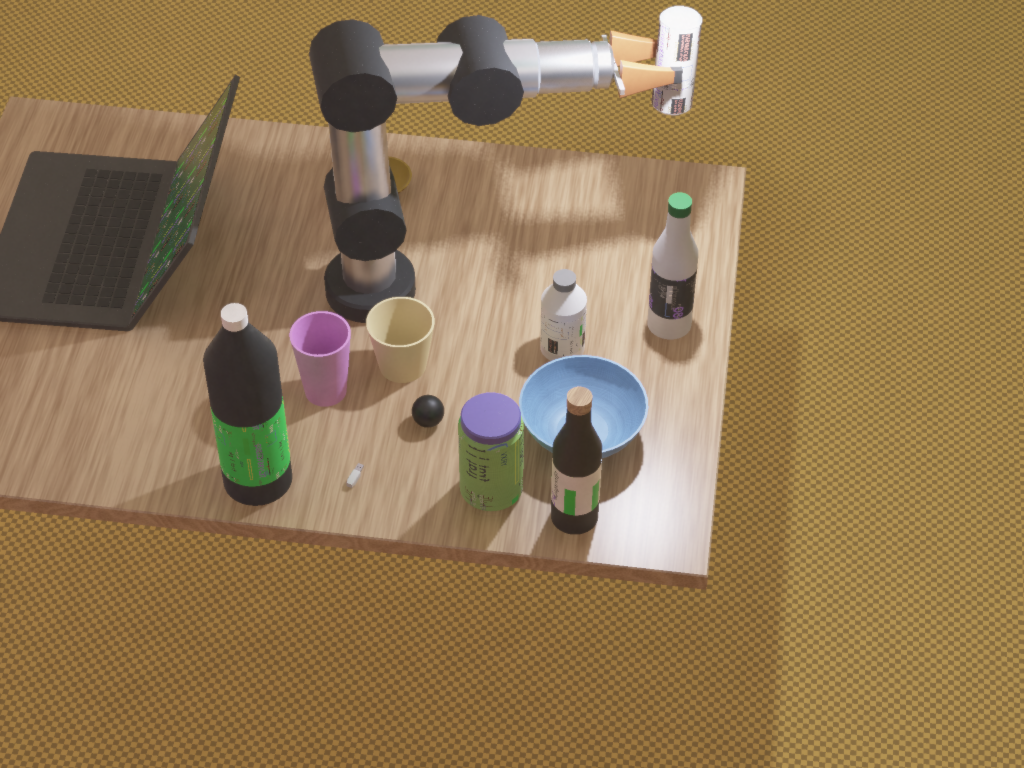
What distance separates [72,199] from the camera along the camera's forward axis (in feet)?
9.696

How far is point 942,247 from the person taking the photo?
154.65 inches

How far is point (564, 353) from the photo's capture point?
2.757 meters

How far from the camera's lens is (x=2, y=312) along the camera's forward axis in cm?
281.3

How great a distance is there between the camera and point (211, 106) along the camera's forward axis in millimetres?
4180

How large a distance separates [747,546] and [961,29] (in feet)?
4.732

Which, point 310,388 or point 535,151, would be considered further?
point 535,151

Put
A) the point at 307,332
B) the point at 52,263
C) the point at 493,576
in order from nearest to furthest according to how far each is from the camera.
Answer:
1. the point at 307,332
2. the point at 52,263
3. the point at 493,576

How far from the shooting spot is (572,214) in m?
2.956

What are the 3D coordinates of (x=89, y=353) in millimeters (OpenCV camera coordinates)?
(-565, -41, 2781)

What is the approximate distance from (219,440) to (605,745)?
977 millimetres

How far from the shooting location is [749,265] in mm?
3896

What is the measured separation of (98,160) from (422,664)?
3.110 feet

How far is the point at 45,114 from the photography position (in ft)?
10.137

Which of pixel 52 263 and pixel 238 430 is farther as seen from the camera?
pixel 52 263

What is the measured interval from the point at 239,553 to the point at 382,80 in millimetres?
1189

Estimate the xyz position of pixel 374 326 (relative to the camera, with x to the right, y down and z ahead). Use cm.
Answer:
(-18.1, -7.5, 273.0)
